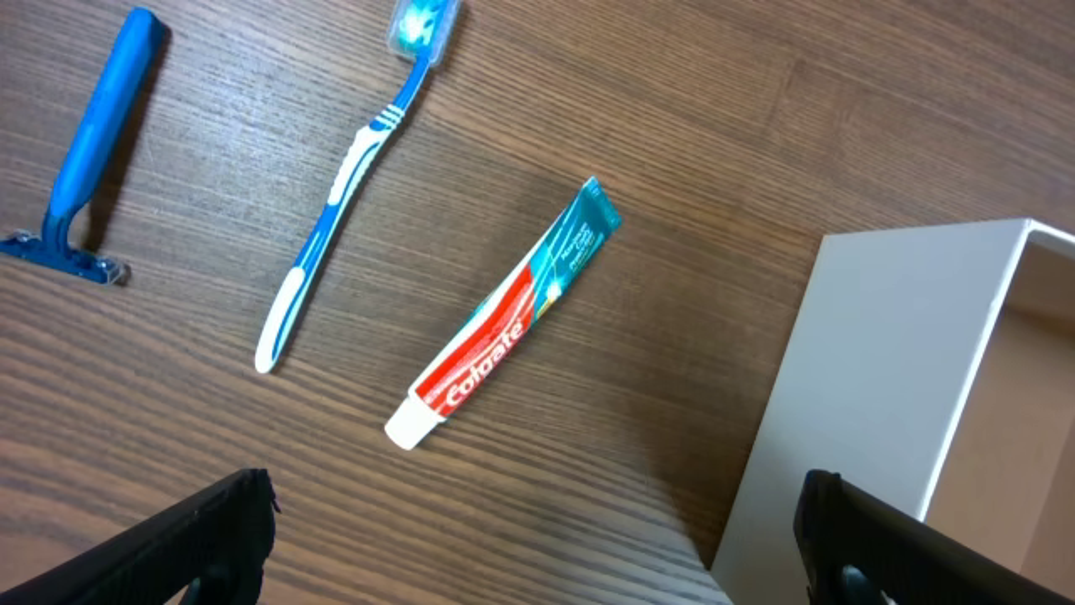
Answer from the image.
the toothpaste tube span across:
1 inch.
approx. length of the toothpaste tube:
6 inches.
